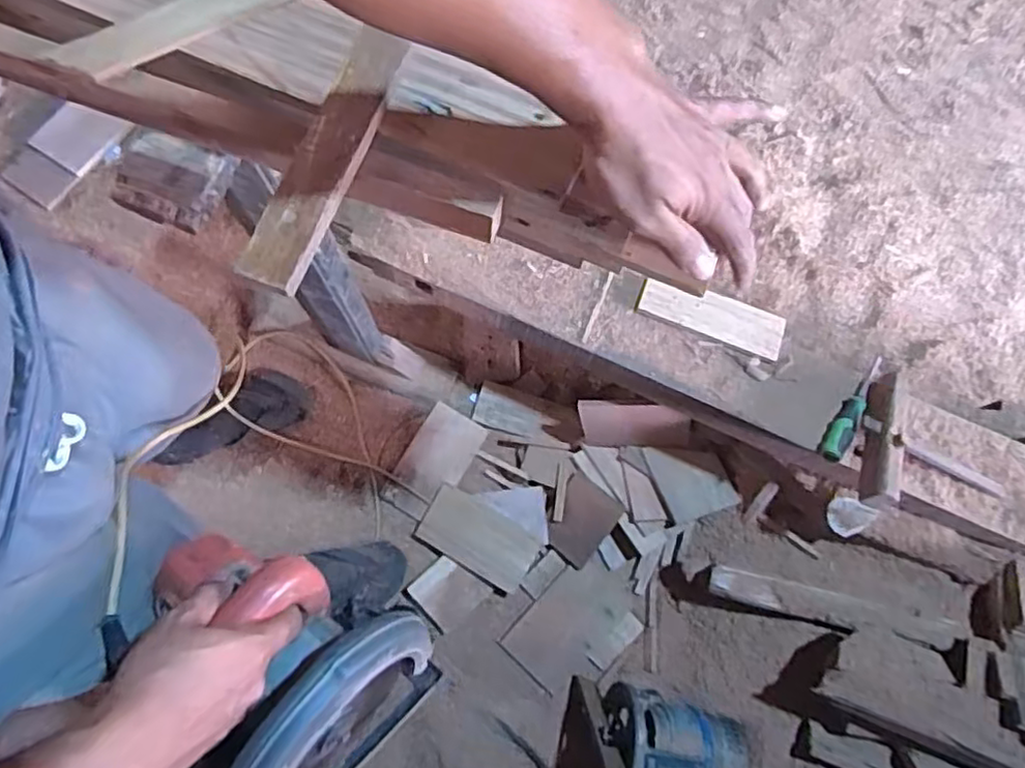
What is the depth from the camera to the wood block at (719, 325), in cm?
100.3
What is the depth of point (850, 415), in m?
0.949
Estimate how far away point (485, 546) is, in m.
1.183
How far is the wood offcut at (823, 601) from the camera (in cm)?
101.3
